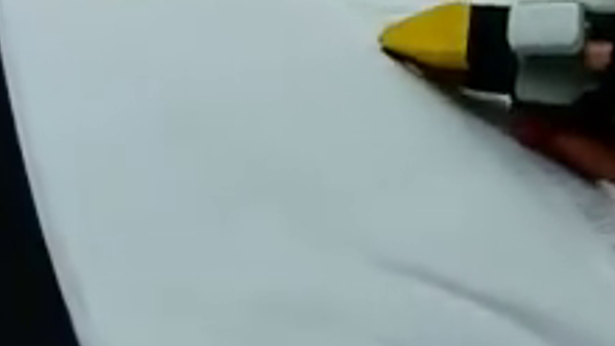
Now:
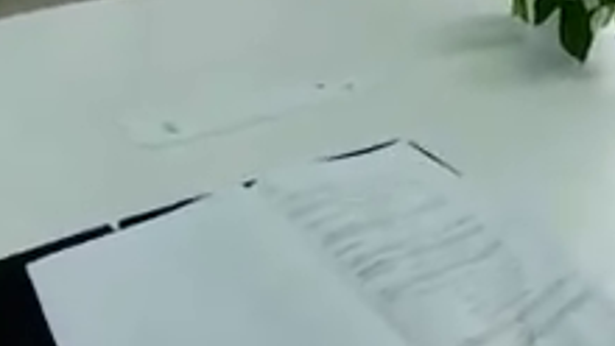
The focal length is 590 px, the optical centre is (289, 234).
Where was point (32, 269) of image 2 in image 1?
out of view
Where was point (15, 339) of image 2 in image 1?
out of view
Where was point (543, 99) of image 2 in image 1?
hidden
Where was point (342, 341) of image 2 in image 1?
[435, 158]
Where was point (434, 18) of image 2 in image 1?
out of view
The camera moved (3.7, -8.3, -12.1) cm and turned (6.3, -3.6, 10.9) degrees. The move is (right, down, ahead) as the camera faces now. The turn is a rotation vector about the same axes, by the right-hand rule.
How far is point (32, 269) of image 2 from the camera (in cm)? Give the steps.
Same point in image 1: out of view, so can't triangulate
Estimated depth ≈ 40.1 cm
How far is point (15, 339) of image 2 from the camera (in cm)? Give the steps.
Same point in image 1: out of view, so can't triangulate
Estimated depth ≈ 34.7 cm
